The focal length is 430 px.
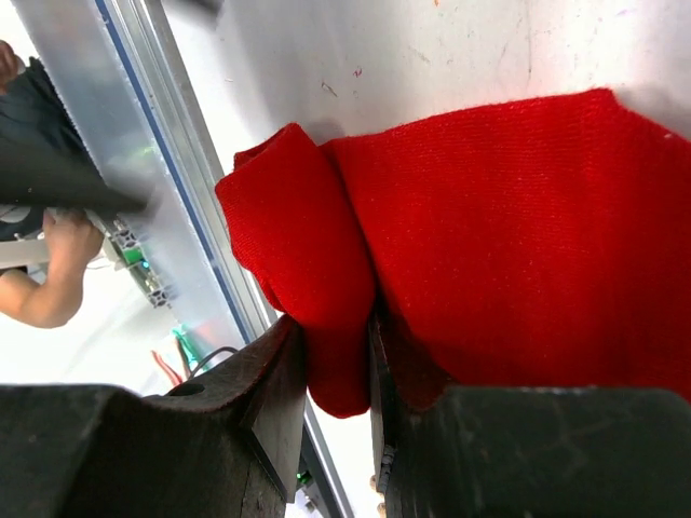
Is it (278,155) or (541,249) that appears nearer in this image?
(541,249)

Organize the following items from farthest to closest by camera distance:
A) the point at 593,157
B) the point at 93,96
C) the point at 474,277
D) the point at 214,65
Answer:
the point at 93,96
the point at 214,65
the point at 474,277
the point at 593,157

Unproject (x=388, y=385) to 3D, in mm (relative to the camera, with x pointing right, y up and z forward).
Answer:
(6, -24, 78)

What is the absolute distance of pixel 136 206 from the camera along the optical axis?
0.101 m

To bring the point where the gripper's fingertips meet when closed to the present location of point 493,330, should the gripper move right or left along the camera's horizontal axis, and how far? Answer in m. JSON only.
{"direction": "right", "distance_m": 0.037}

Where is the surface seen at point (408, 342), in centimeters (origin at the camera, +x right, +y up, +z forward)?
(1.3, -2.1, 10.3)

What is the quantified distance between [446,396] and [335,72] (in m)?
0.098

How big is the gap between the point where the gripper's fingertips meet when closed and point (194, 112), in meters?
0.129

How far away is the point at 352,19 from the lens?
98mm

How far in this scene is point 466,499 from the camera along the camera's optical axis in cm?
2.9

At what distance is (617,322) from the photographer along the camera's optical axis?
7.2cm

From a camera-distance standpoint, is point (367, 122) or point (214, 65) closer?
point (367, 122)

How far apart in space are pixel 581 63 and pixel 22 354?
59.64 inches

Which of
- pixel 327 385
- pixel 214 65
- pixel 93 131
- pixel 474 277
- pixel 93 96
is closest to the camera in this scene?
pixel 474 277

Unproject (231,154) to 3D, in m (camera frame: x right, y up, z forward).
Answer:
(-0.057, 0.047, 0.196)

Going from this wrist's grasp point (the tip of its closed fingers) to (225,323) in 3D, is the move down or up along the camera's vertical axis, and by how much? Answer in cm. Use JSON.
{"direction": "down", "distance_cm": 4.2}

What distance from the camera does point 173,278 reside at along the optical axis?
21.95 inches

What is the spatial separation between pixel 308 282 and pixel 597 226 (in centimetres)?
7.0

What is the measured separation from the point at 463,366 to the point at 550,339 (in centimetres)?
2.5

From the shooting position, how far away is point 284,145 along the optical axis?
111 millimetres

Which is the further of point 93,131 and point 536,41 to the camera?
point 93,131

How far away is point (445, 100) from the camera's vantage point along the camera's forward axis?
3.46 inches

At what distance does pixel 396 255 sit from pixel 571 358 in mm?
45

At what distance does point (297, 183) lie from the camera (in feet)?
0.364

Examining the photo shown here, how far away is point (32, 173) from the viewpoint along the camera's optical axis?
3.61 inches

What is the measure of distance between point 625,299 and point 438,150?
0.141 feet

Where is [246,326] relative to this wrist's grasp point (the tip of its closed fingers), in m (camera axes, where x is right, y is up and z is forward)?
(-0.078, -0.036, 0.181)
